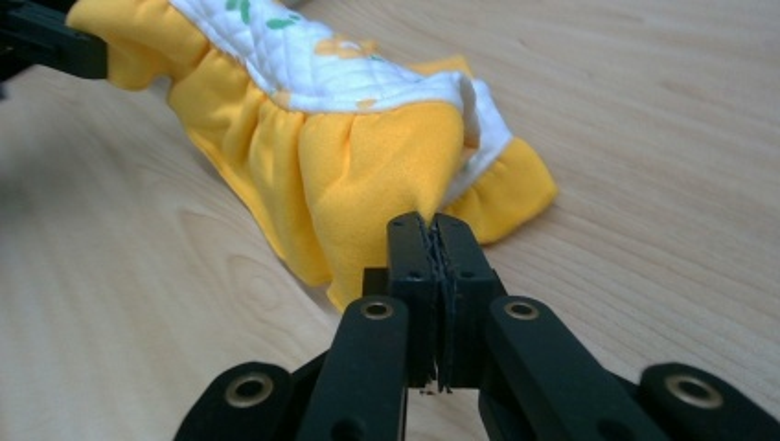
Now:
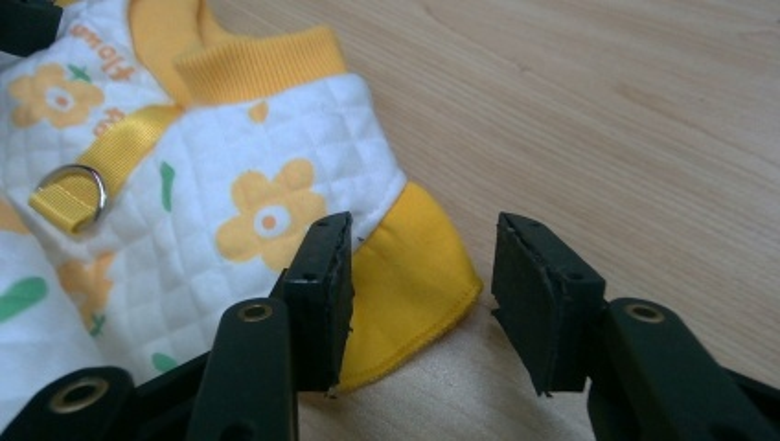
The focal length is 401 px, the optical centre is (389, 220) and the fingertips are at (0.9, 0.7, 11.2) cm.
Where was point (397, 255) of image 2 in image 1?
[507, 177]
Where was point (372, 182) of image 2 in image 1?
[493, 136]
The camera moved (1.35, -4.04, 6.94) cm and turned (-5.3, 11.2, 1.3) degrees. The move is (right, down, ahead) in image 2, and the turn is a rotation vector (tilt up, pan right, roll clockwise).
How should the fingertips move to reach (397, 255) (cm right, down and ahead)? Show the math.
Same point in image 1: (507, 177)
Lens distortion: small
Without the rotation = (507, 177) rotated by (5.3, -11.2, -1.3) degrees = (425, 139)
Parallax in y = 139 − 255 = -116 px
Pixels from centre = 139 − 220 = -81 px
Depth = (focal length × move down − pixels from centre × move ahead) ÷ parallax = (401 × (-4.04) − (-81) × 6.94) ÷ (-116) = (-1620.04 − (-562.14)) ÷ (-116) = -1057.9 ÷ (-116) = 9.1 cm
Right of the camera = (x − centre x) × depth ÷ focal length = (397 − 389) × 9.1 ÷ 401 = 0.2 cm
Down from the camera = (y − centre y) × depth ÷ focal length = (255 − 220) × 9.1 ÷ 401 = 0.8 cm
From the fingertips = (right, down, depth) − fingertips = (0.2, 0.8, 9.1) − (0.9, 0.7, 11.2) = (-0.7, 0.1, -2.1) cm
Between the fingers? yes
